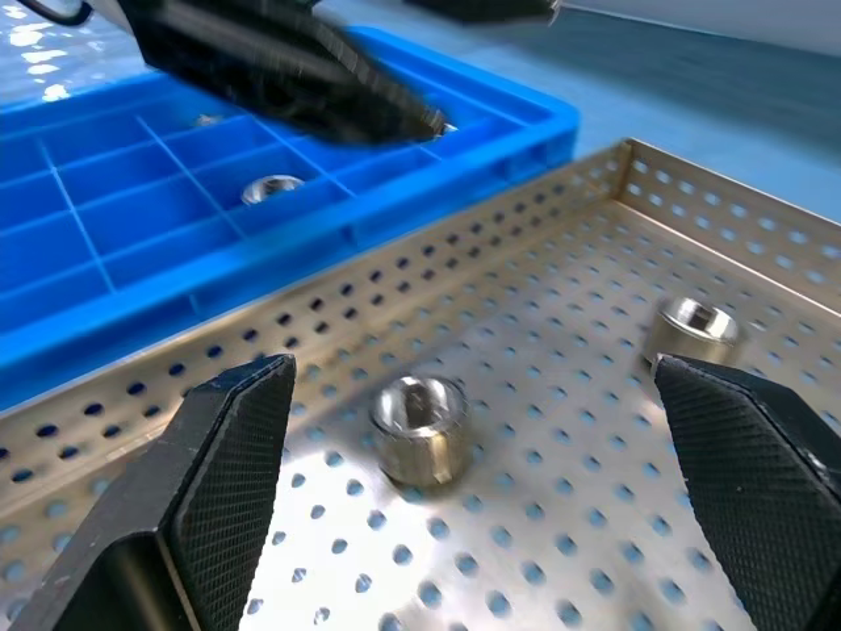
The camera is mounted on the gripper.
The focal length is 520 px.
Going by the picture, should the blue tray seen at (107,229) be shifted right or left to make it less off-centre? right
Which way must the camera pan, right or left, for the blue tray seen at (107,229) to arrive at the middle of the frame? left
